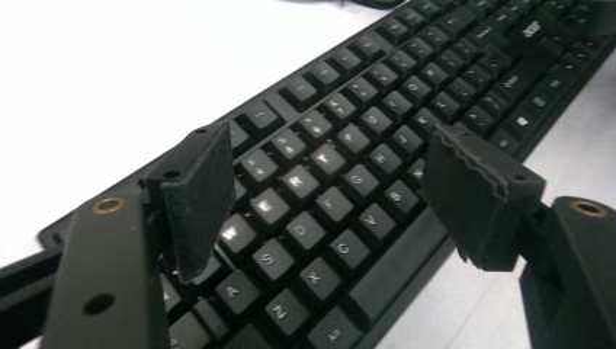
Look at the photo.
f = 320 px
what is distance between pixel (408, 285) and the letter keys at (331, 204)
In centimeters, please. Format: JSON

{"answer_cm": 5.0}

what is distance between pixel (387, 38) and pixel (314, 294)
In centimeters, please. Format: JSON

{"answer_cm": 16.5}

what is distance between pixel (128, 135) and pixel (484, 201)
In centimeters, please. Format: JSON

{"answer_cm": 17.3}

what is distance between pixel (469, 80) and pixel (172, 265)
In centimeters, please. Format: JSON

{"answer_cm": 19.7}

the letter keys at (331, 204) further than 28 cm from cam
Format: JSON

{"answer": false}

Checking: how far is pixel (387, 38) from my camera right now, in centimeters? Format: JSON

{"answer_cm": 20.5}

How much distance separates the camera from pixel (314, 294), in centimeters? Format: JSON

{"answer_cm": 13.0}

